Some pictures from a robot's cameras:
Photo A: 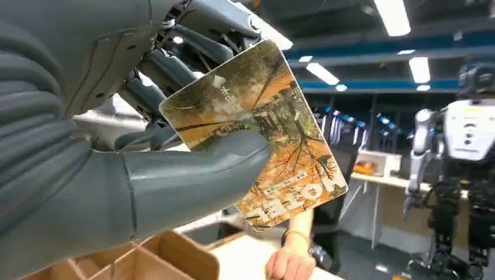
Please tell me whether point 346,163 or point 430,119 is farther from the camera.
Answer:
point 430,119
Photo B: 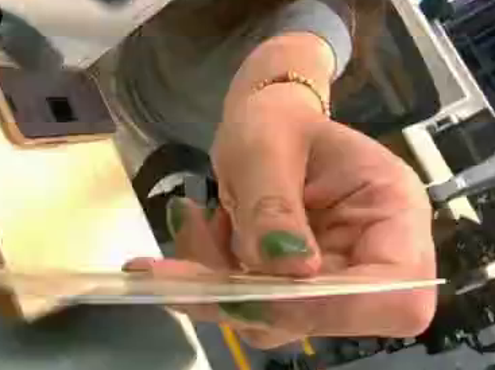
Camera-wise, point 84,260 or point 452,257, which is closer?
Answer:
point 84,260
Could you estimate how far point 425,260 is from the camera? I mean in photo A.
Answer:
1.83 m
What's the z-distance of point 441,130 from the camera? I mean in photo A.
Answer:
1.36 m
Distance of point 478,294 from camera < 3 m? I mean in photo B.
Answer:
yep
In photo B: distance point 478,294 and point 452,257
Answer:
0.11 m
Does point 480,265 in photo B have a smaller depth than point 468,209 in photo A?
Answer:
nope
